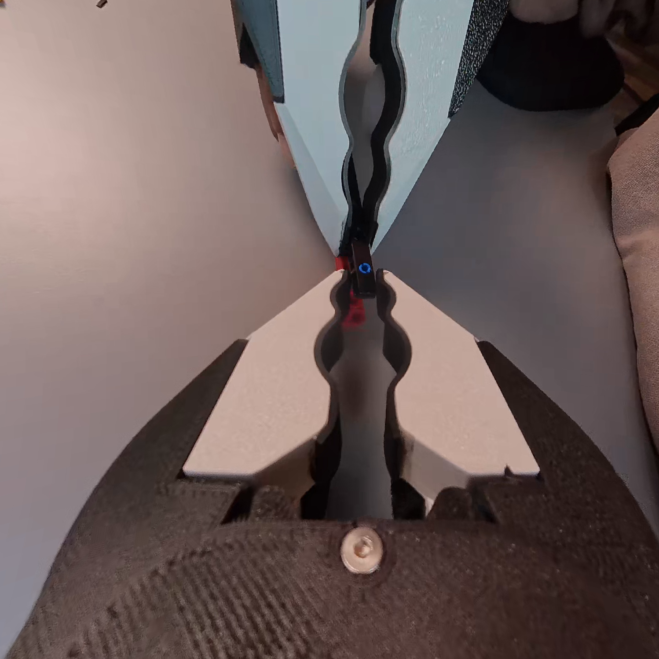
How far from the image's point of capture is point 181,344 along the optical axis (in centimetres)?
14.2

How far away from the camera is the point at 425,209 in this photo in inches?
7.69

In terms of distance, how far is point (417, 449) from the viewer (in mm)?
69

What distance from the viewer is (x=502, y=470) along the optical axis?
6.3 cm

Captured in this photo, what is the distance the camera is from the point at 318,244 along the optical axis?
0.170m

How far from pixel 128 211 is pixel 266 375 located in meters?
0.108

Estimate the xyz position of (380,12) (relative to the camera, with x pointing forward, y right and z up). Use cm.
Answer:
(11.2, 1.8, 10.8)

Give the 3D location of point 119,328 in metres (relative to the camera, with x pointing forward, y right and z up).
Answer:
(0.138, -0.075, 0.001)

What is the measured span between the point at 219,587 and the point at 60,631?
2.1 cm

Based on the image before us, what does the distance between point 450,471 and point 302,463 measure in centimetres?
2.8

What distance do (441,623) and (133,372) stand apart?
125 millimetres

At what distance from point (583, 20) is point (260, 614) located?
397 millimetres

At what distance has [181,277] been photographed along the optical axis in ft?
0.487

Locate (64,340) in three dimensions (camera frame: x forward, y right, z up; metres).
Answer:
(0.133, -0.089, -0.003)

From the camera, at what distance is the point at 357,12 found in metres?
0.102

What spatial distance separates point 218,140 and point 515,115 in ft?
0.718

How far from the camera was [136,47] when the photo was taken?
16.9 centimetres

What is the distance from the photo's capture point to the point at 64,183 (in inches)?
5.72
